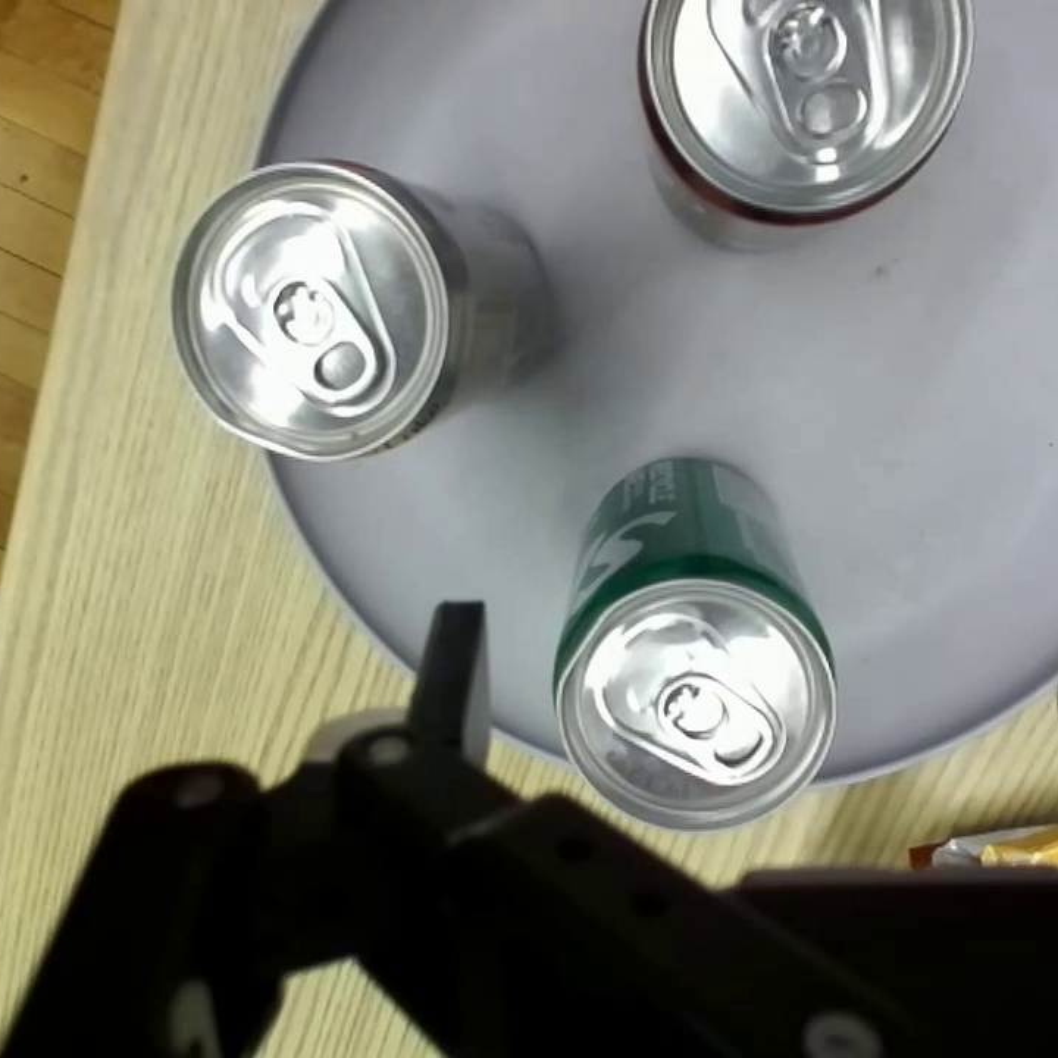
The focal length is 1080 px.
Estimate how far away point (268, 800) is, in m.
0.11
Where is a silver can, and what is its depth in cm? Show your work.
Position in the image: (360, 288)
Edge pixels: (277, 165), (425, 424)
Size in the image = √((425 - 277)² + (424 - 165)²) = 298 px
Real size ≈ 5.3 cm
Distance from the camera = focal length · real size / size in the image = 1080 · 5.3 / 298 = 19.2 cm
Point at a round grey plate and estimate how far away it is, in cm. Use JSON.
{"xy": [960, 372], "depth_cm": 29.3}
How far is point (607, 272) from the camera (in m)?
0.29
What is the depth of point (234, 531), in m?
0.32
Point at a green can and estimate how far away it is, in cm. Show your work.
Position in the image: (692, 666)
Edge pixels: (559, 643), (828, 643)
Size in the image = 828 - 559 = 269 px
Real size ≈ 5.2 cm
Distance from the camera = focal length · real size / size in the image = 1080 · 5.2 / 269 = 20.9 cm
